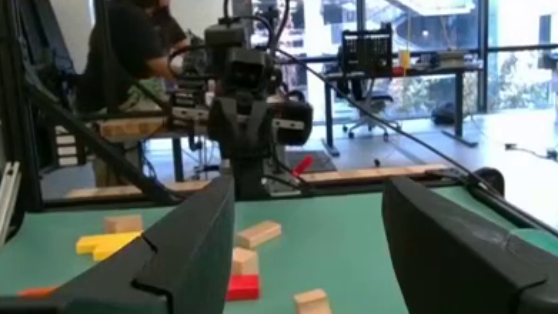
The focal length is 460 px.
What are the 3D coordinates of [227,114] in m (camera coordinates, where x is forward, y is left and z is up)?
(0.570, 0.063, 0.052)

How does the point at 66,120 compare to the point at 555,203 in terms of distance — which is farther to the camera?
the point at 555,203

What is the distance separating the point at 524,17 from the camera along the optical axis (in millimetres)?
4919

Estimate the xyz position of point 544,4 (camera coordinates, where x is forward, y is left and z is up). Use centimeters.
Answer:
(489.2, -285.5, 163.4)

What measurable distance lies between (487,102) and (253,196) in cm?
493.1

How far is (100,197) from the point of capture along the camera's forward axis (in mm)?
833

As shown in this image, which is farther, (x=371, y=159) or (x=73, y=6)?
(x=371, y=159)

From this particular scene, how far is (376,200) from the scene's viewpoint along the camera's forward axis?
2.544 feet

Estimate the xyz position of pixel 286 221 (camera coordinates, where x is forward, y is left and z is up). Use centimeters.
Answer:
(70.8, -1.0, -9.6)

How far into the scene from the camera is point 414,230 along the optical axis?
90 millimetres

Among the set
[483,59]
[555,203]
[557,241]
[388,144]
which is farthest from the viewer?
[483,59]

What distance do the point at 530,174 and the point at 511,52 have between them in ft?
5.811

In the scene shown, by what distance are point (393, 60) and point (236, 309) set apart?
15.013ft

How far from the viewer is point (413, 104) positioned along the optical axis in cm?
508.0

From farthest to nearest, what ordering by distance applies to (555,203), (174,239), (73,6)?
(555,203) → (73,6) → (174,239)

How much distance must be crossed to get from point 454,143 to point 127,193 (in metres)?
4.360

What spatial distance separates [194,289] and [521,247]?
1.99 inches

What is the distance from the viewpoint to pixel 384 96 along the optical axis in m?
5.020

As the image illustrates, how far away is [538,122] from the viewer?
4.903m

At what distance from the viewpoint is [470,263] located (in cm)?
7.1

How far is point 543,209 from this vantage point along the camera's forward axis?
3139mm

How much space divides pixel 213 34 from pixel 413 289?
0.566 m
